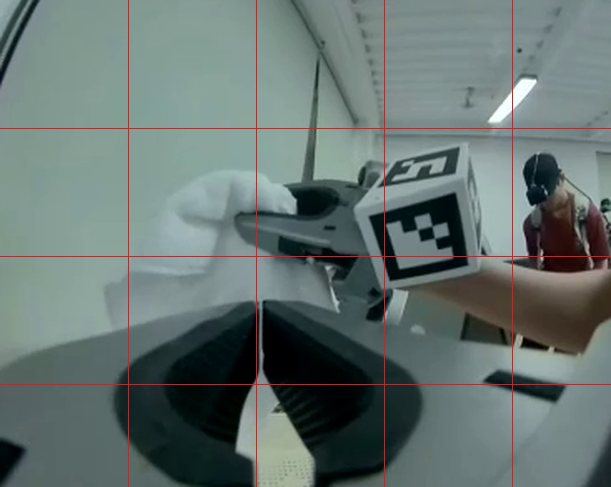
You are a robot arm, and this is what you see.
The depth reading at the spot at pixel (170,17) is 18.6in.
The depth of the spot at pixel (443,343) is 3.2in.
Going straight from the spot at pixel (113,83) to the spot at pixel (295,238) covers 23.5in.
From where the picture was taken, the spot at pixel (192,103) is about 26.0in away.
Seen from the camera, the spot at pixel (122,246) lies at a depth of 21.4in.
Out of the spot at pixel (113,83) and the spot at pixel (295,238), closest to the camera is the spot at pixel (295,238).
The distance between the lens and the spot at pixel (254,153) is 42.4in.
